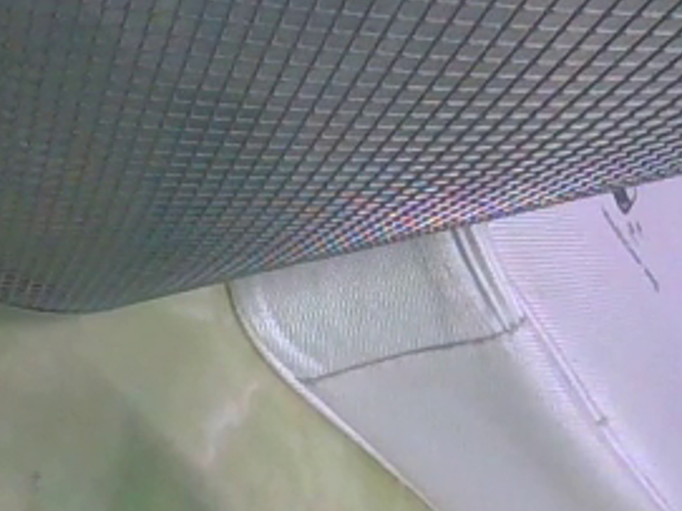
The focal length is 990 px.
The spot at pixel [172, 446] closer than the spot at pixel [106, 200]? Return a boolean. false
Between the spot at pixel [640, 64] and the spot at pixel [69, 192], how much farther out is the latter? roughly 4.6 centimeters
Would you say the spot at pixel [494, 477] is behind the spot at pixel [182, 469], depth-wise, from the camera's view? Return a boolean. true
Let me know the depth of the spot at pixel [144, 484]. roughly 27.6 centimeters
How distant is the spot at pixel [182, 469] from the spot at pixel [494, 477]? roughly 13.3 centimeters
Let me check the distance from the spot at pixel [172, 446] to the spot at pixel [144, 484]. roughly 1.8 centimeters
distance from the spot at pixel [69, 192] to the spot at pixel [640, 64]? roughly 10.3 centimeters
